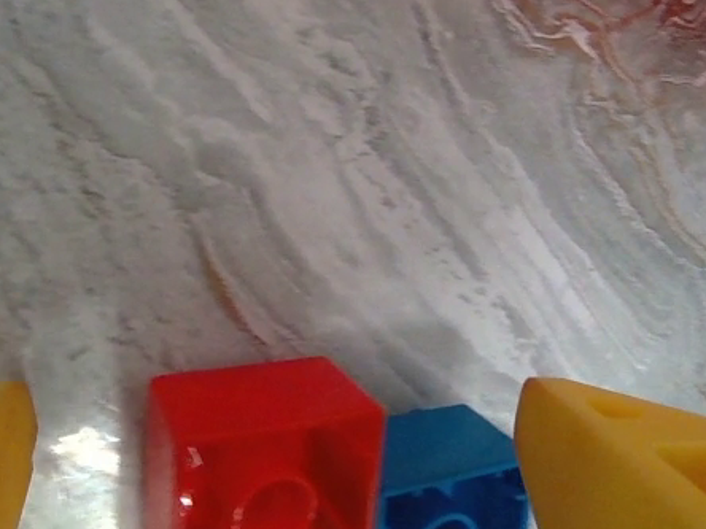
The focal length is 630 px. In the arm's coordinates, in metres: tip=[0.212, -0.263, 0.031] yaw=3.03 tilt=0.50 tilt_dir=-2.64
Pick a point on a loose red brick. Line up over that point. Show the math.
Loose red brick: pixel (255, 464)
Spot straight below the gripper: (270, 413)
Offset right in the image ~ -0.005 m
Offset up in the image ~ -0.005 m
Image right, in the arm's axes = (cos(yaw), sin(yaw)) = (cos(3.03), sin(3.03)) = (-0.994, 0.111)
Image up, in the arm's axes = (-sin(yaw), cos(yaw)) = (-0.111, -0.994)
Move = offset right * image right + offset up * image up = -0.005 * (-0.994, 0.111) + (-0.005) * (-0.111, -0.994) = (0.006, 0.004) m
Target = tip + move = (0.212, -0.263) + (0.006, 0.004) = (0.218, -0.259) m
Length of the move = sqrt(0.006**2 + 0.004**2) = 0.007 m
Lined up to begin with (within 0.02 m)? 0.007 < 0.02, so yes
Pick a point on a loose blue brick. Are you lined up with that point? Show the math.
Loose blue brick: pixel (446, 496)
Spot straight below the gripper: (270, 413)
Offset right in the image ~ 0.030 m
Offset up in the image ~ -0.020 m
Image right, in the arm's axes = (cos(yaw), sin(yaw)) = (cos(3.03), sin(3.03)) = (-0.994, 0.111)
Image up, in the arm's axes = (-sin(yaw), cos(yaw)) = (-0.111, -0.994)
Move = offset right * image right + offset up * image up = 0.030 * (-0.994, 0.111) + (-0.020) * (-0.111, -0.994) = (-0.028, 0.023) m
Target = tip + move = (0.212, -0.263) + (-0.028, 0.023) = (0.184, -0.240) m
Length of the move = sqrt((-0.028)**2 + 0.023**2) = 0.036 m
Lined up (within 0.02 m)? 0.036 >= 0.02, so no
